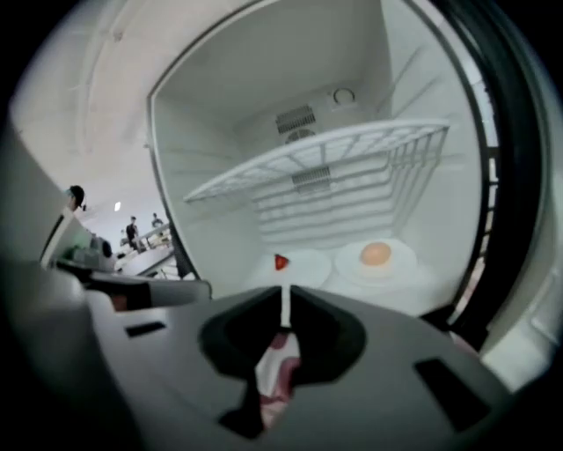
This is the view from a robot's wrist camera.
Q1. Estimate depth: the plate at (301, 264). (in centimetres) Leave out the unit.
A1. 29.3

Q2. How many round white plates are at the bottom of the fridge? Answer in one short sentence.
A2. There are two round white plates.

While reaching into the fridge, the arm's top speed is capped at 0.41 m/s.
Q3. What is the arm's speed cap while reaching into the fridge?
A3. 0.41 m/s

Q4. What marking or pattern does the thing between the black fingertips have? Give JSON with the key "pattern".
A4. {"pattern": "pink and white patches"}

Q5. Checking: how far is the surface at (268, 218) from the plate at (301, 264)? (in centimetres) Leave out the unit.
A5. 14.7

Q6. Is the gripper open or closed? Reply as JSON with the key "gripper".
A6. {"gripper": "closed"}

